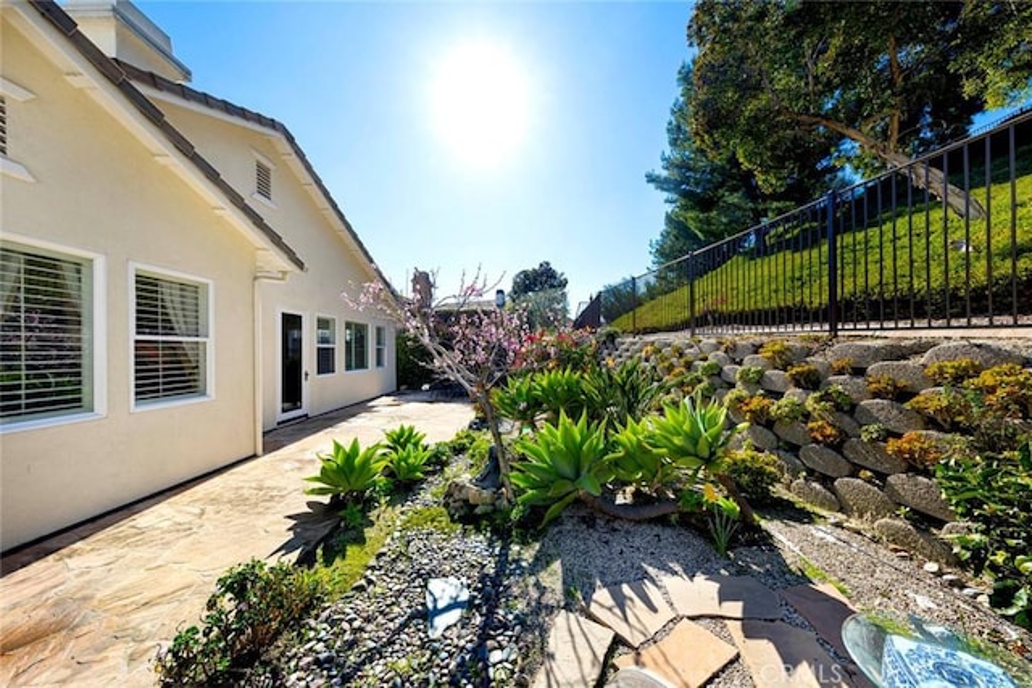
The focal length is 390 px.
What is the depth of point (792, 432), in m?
3.869
